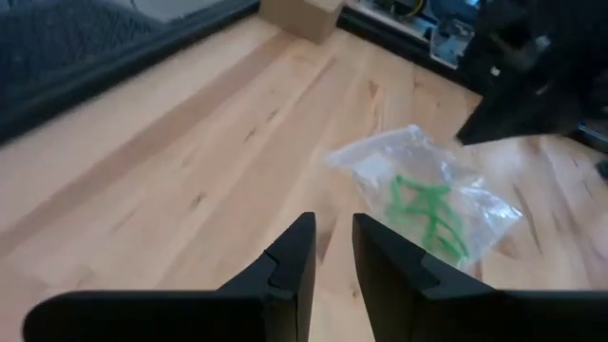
**In this picture, how far from the camera is the point at (301,25) (mm)? A rough figure will do. Say it as you would aloud.**
four hundred fifty-seven millimetres

**In this picture, how far from the camera is the point at (577,104) (mm)? A rough figure will do. Say it as you would aloud.**
two hundred twenty-seven millimetres

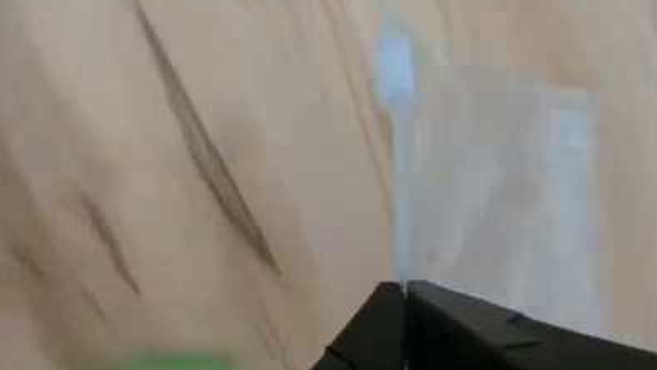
**In this picture, how far from the camera is the point at (611,144) (mm)? A rough figure will do. Say it as you would aloud.**
two hundred thirteen millimetres

**In this picture, how far from the camera is the point at (5,109) (mm)? A rough figure will do. Say it as you would aloud.**
one hundred sixty millimetres

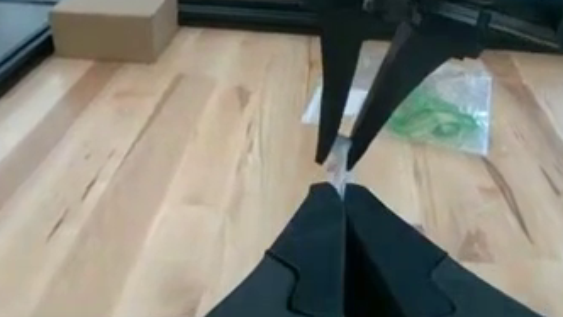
**In this picture, how far from the camera is the point at (319,307) (mm)? A rough figure will do. Say it as you would aloud.**
sixty-two millimetres

**In this picture, how far from the camera is the point at (9,146) (mm)? A rough figure will do. Say it as you would aloud.**
four hundred twenty-nine millimetres

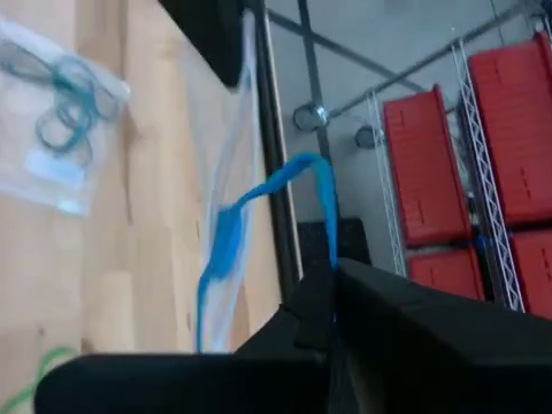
**In this picture, how far from the camera is the point at (432,22) (mm)? A rough figure will do. Say it as you would aloud.**
three thousand twenty-three millimetres

**In this picture, how far from the camera is the point at (158,222) (mm)? A rough figure will do. Say it as you would aloud.**
three hundred ninety-six millimetres

